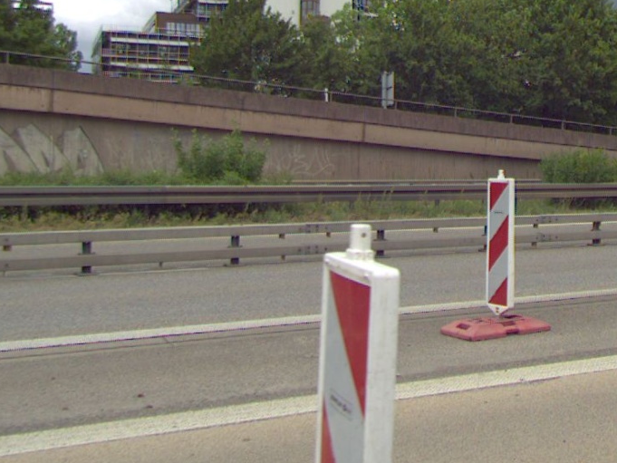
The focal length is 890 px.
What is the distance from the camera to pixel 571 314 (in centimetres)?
793

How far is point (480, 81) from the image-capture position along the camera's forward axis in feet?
170

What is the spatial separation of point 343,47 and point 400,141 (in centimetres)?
1860

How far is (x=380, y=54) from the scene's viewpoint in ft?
150

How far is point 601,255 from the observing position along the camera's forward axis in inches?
474

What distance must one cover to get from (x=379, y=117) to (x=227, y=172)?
584 inches

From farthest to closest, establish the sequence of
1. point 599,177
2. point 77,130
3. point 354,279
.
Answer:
point 77,130
point 599,177
point 354,279

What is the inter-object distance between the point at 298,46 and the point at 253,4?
273 cm

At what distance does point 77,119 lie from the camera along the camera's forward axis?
2735cm

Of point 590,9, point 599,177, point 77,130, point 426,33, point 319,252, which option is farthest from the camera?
point 590,9

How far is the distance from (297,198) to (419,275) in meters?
7.60

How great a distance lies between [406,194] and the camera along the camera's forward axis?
18532mm

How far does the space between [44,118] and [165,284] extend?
18758 mm

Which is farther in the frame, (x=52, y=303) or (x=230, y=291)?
(x=230, y=291)

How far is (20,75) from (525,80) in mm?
37983

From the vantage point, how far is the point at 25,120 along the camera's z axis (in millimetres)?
26775

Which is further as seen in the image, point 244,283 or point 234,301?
point 244,283

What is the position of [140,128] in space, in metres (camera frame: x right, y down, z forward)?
(-5.06, -3.08, 28.05)

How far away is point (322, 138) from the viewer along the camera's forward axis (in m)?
30.4

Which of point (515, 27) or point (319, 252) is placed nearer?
point (319, 252)

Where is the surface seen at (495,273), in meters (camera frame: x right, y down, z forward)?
(1.59, 0.34, 7.52)

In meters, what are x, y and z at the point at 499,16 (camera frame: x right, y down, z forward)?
(12.09, -13.04, 54.63)

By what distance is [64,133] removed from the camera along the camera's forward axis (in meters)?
27.2
